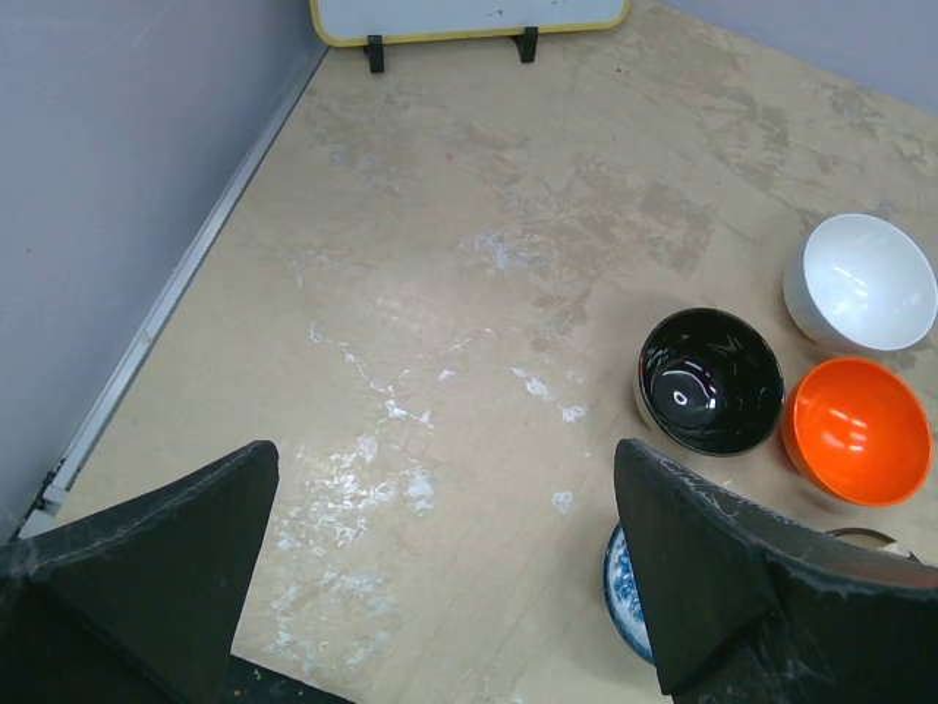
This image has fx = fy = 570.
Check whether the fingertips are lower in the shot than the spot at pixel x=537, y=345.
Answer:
yes
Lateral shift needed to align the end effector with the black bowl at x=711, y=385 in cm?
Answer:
right: 19.9 centimetres
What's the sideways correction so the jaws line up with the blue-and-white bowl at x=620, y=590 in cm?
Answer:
right: 11.2 centimetres
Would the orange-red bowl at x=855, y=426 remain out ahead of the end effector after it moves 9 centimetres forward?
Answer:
yes
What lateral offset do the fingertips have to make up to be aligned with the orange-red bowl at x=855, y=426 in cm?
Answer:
right: 31.4 centimetres
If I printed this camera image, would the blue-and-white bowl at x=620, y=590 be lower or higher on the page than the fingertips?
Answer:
lower
